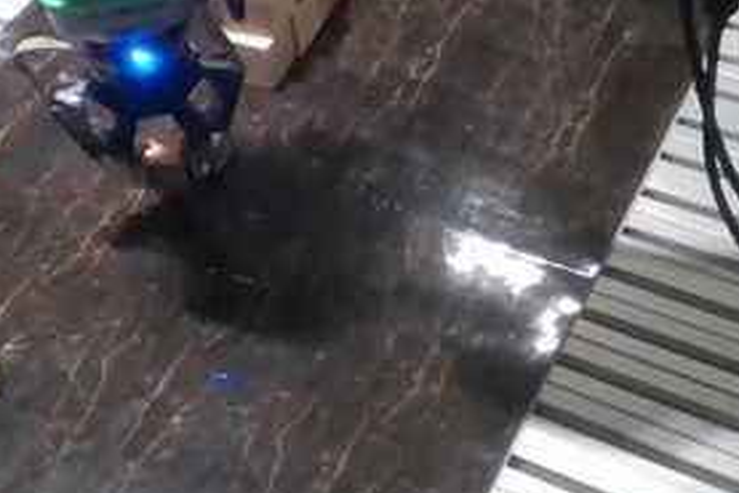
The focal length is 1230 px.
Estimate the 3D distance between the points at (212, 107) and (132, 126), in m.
0.067
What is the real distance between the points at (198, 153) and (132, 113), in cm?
7.7
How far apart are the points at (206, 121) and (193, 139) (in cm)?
1.7
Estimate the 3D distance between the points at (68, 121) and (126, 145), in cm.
4.9
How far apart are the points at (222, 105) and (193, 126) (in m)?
0.029
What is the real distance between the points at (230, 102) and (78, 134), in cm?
11.1
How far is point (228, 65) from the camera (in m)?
0.889
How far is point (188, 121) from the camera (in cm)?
89.4
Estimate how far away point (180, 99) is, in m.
0.880
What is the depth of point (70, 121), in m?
0.873
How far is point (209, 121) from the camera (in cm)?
91.8
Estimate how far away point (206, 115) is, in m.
0.922
